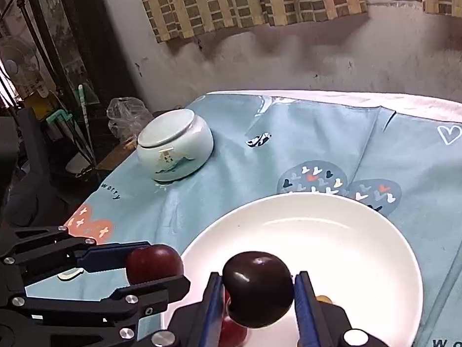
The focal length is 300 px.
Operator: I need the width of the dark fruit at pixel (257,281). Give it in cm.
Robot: 2.6 cm
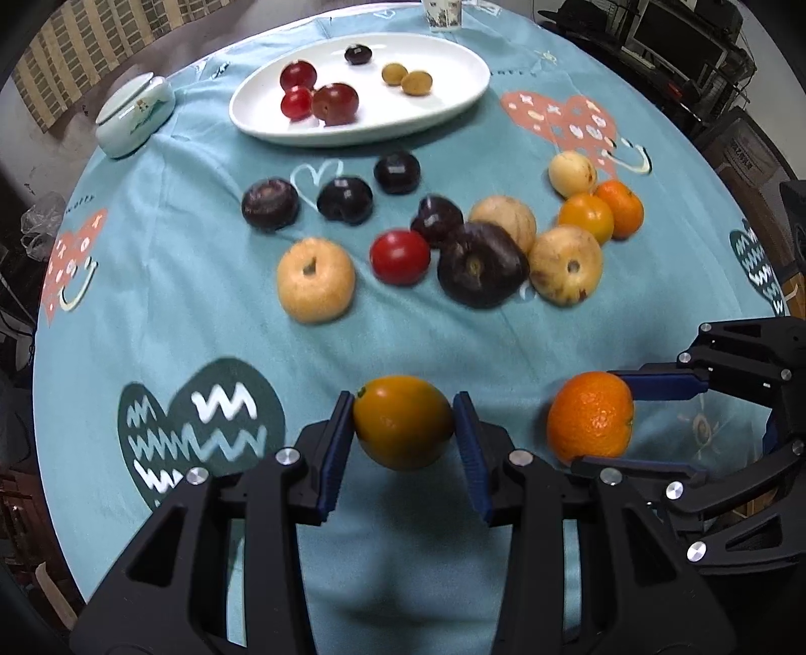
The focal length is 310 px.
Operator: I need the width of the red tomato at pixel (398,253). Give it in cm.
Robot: 3.2 cm
